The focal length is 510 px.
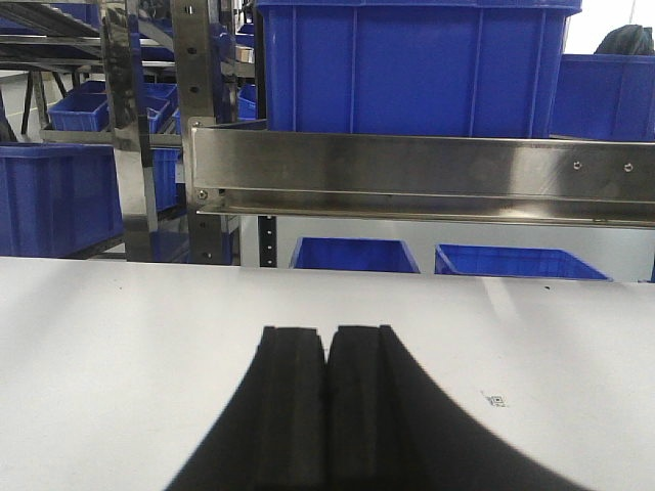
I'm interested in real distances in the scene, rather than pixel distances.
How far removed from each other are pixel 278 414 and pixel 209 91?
661 millimetres

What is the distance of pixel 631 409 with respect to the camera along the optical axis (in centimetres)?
43.2

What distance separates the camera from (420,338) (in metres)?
0.52

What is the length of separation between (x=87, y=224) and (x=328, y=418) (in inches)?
34.95

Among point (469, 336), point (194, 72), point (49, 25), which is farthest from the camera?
point (49, 25)

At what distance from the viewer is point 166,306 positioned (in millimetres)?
563

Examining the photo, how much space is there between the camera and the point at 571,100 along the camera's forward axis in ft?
3.50

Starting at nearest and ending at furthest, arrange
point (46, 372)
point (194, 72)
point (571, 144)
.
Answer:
point (46, 372) < point (571, 144) < point (194, 72)

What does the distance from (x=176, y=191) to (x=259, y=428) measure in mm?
1456

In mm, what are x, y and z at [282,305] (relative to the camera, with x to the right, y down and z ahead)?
(-50, 87, 573)

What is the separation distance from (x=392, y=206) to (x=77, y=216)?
535mm

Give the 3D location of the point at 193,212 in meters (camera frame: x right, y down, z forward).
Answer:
(-0.199, -0.025, 0.756)

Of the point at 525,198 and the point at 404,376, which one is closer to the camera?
the point at 404,376

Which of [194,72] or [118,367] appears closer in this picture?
[118,367]

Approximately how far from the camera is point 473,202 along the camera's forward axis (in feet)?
2.02

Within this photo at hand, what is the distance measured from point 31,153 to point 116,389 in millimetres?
430

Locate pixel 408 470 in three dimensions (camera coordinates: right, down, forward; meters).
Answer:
(0.011, 0.034, 0.071)

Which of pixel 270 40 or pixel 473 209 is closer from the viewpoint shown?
pixel 270 40

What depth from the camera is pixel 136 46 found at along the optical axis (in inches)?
26.39

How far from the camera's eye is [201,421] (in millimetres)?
402

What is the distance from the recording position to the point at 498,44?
565mm

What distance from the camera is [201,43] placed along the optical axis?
2.183 feet

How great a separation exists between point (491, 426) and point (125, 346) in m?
0.34
